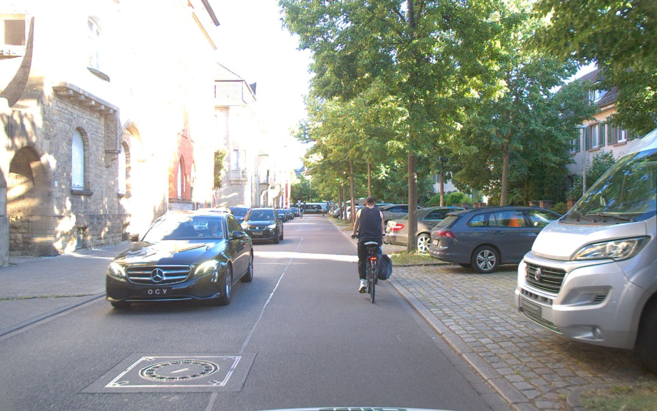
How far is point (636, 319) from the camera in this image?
4.71 meters

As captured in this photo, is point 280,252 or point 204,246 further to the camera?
point 280,252

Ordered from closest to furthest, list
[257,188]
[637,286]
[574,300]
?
[637,286] < [574,300] < [257,188]

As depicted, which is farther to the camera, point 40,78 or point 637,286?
point 40,78

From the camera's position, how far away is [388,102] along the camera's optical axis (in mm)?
13073

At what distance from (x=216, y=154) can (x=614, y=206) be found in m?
44.8

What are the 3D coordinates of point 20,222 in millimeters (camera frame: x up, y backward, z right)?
(-586, -16407, -9302)

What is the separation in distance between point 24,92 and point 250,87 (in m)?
56.7

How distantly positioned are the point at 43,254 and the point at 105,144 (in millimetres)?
5472

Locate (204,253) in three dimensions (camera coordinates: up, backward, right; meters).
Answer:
(-0.77, -8.72, -2.04)

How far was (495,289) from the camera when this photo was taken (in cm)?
1001

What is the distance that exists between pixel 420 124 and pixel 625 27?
996 cm

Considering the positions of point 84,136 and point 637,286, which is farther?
point 84,136

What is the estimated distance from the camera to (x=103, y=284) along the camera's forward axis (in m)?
11.5

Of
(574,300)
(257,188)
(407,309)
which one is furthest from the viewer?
(257,188)

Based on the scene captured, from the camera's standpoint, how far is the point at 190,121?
109 feet

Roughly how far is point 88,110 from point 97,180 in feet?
7.91

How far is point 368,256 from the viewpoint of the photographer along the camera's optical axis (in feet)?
31.2

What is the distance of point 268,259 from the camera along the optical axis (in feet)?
56.2

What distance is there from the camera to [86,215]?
1889 cm

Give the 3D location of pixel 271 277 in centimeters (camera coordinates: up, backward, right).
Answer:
(-162, -1238, -139)

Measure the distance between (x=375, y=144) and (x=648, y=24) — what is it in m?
21.5

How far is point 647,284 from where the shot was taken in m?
4.67
